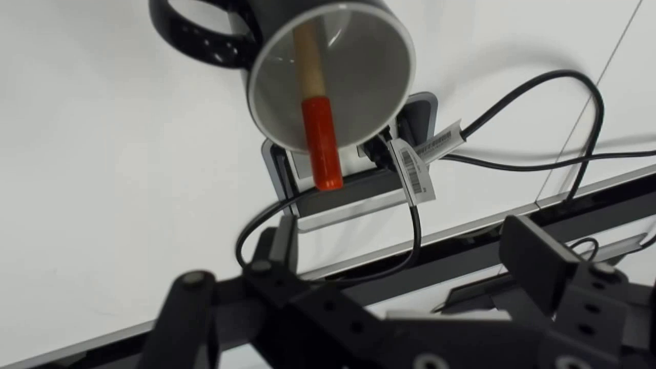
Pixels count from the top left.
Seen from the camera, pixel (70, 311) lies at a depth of 17.2 inches.
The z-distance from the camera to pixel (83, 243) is 14.1 inches.
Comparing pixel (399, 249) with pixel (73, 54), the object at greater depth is pixel (399, 249).
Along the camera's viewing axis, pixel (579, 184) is 21.0 inches out.
